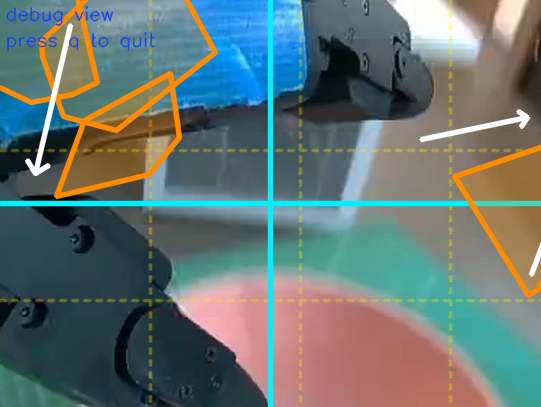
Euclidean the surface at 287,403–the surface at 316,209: 126.3 centimetres
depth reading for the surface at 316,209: 158.6 centimetres
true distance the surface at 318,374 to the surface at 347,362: 1.8 centimetres
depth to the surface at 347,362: 33.1 centimetres
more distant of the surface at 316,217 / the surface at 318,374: the surface at 316,217
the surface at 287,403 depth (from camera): 33.3 centimetres
